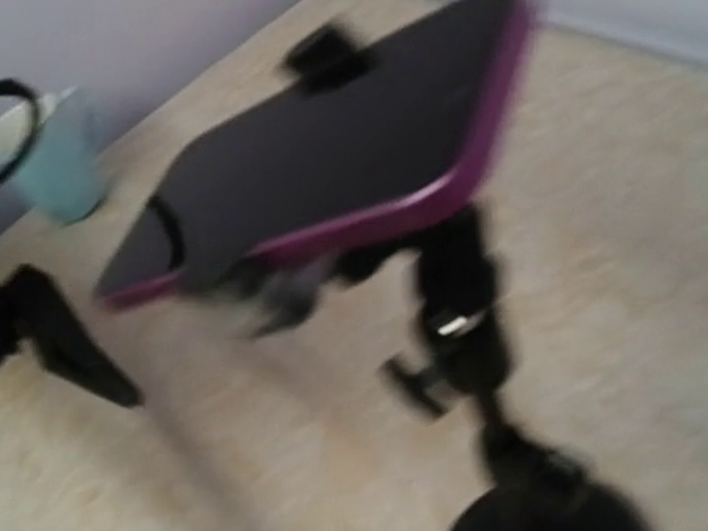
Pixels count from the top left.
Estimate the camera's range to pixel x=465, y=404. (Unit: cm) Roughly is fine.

Estimated at 48cm.

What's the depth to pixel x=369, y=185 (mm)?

Roughly 157mm from the viewpoint.

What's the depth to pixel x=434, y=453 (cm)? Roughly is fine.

Its depth is about 46cm.

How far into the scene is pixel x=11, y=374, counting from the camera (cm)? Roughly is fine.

Approximately 65cm.

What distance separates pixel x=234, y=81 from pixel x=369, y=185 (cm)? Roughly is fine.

The distance is about 73cm.

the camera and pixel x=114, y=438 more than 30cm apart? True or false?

true

